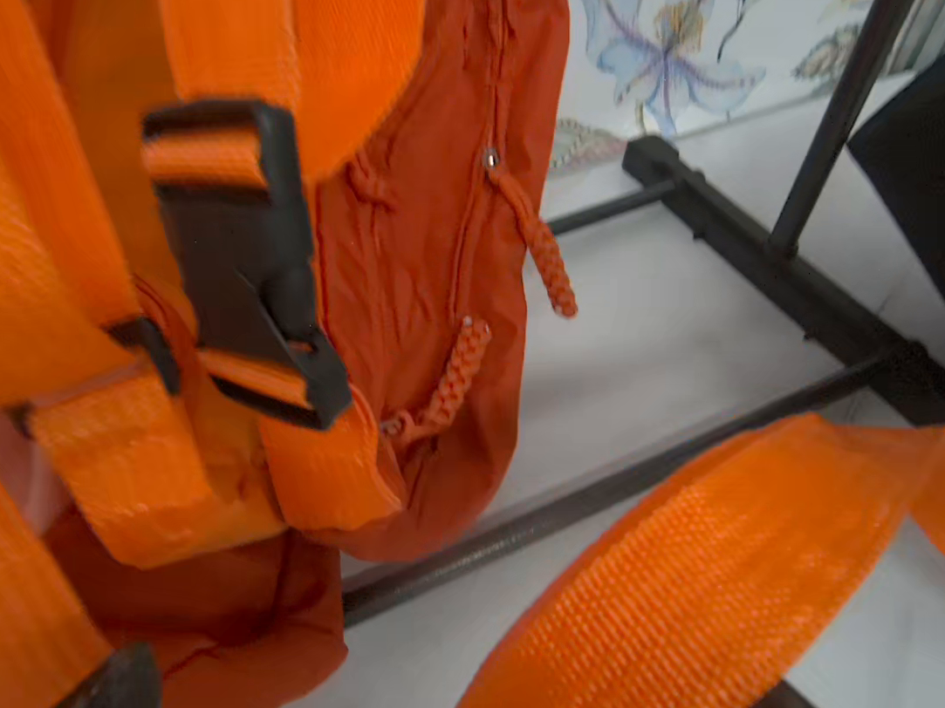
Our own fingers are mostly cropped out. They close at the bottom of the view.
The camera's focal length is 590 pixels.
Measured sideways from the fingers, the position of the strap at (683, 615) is 1.3 inches right.
